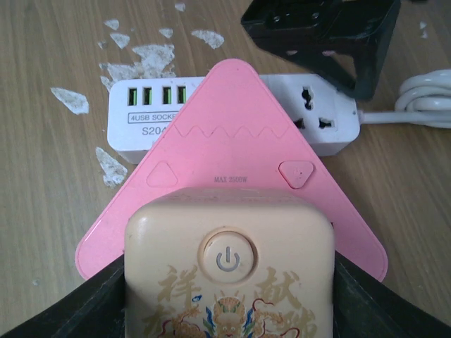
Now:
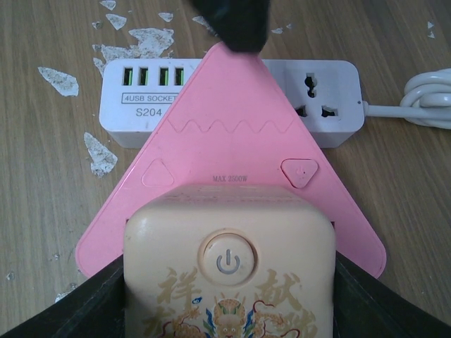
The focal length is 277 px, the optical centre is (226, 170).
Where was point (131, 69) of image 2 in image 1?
[135, 89]
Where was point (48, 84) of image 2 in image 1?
[61, 103]
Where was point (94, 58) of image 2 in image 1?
[101, 77]
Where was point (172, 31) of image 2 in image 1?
[172, 46]
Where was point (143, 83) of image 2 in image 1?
[147, 102]
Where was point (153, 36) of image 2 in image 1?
[155, 52]
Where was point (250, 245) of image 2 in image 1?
moved
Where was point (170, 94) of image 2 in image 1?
[173, 112]
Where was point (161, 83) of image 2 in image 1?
[164, 102]
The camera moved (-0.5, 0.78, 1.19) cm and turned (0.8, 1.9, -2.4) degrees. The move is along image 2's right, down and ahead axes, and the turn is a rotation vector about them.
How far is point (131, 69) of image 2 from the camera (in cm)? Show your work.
In image 1: (135, 89)
Lens distortion: small
Corrected for the turn = (135, 89) rotated by (-0.8, -1.9, 2.4) degrees = (129, 88)
Parallax in y = 88 - 69 = 19 px
Pixels from centre = 88 - 170 = -82 px
Depth = (focal length · move down - pixels from centre · move ahead) / parallax = (277 · 0.78 - (-82) · 1.19) / 19 = (216.06 - (-97.58)) / 19 = 313.64 / 19 = 16.5 cm
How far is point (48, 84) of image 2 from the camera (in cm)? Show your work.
In image 1: (61, 103)
Lens distortion: small
Corrected for the turn = (61, 103) rotated by (-0.8, -1.9, 2.4) degrees = (52, 99)
Parallax in y = 99 - 84 = 15 px
Pixels from centre = 99 - 170 = -71 px
Depth = (focal length · move down - pixels from centre · move ahead) / parallax = (277 · 0.78 - (-71) · 1.19) / 15 = (216.06 - (-84.49)) / 15 = 300.55 / 15 = 20.0 cm
